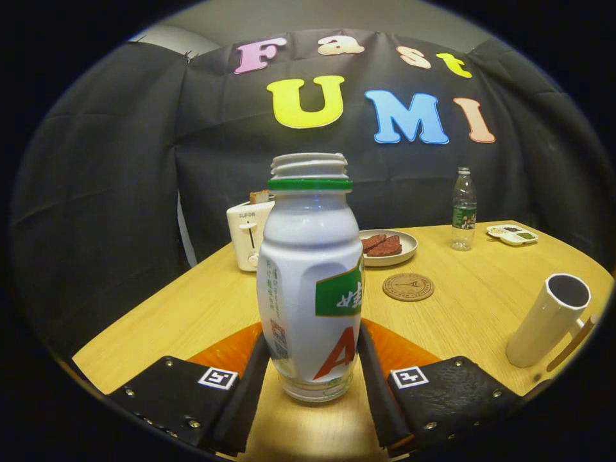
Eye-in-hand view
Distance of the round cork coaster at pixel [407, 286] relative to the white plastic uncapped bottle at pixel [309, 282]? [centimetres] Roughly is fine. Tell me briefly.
Estimated: 28 cm.

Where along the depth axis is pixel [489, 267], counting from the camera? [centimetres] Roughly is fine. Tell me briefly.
Approximately 30 cm.

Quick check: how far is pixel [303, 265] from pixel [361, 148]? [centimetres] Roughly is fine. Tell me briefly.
Best guess: 75 cm.

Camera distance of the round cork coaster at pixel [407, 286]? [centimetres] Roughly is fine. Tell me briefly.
Roughly 30 cm from the viewpoint.

